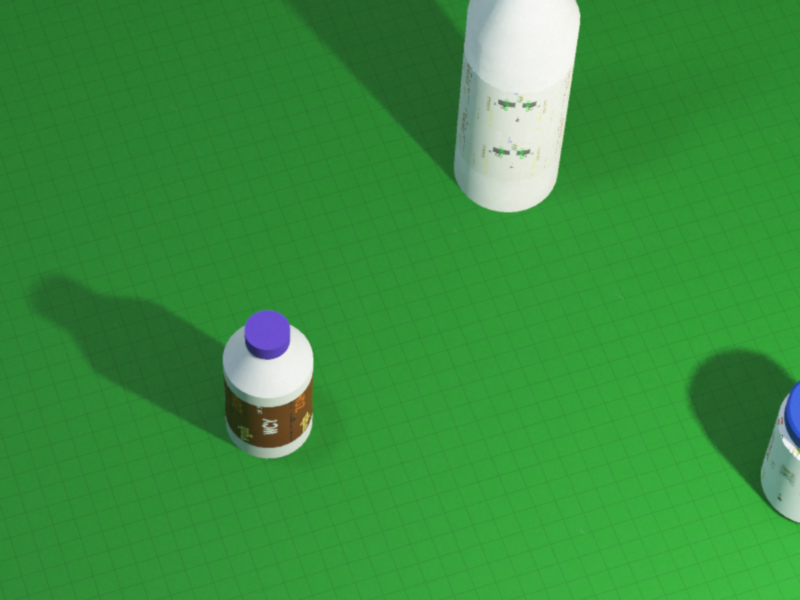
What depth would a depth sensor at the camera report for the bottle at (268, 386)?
1.81m.
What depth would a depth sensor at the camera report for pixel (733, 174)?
2.02m.
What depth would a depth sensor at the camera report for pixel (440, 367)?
1.93m.
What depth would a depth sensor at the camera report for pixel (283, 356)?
1.80m.
